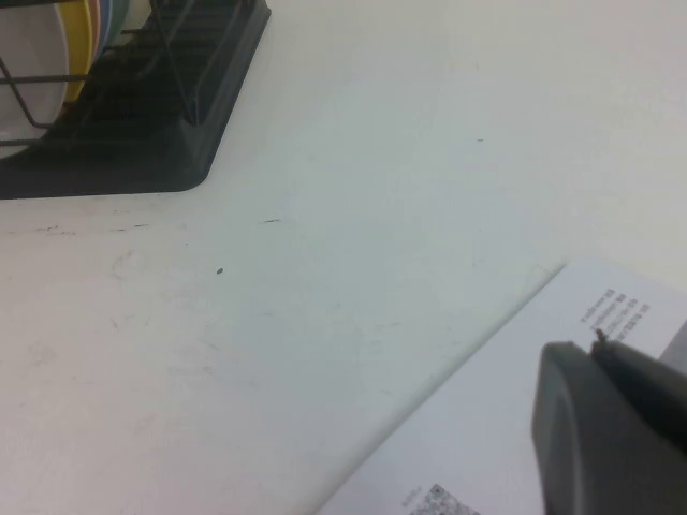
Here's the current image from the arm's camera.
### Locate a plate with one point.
<26, 63>

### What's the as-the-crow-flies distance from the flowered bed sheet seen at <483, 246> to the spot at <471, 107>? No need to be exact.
No flowered bed sheet in view, so I can't say.

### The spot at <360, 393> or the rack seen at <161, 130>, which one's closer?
the spot at <360, 393>

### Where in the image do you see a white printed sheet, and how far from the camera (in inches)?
<505, 407>, 10 in

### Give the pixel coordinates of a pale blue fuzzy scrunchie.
I can't find the pale blue fuzzy scrunchie in this picture.

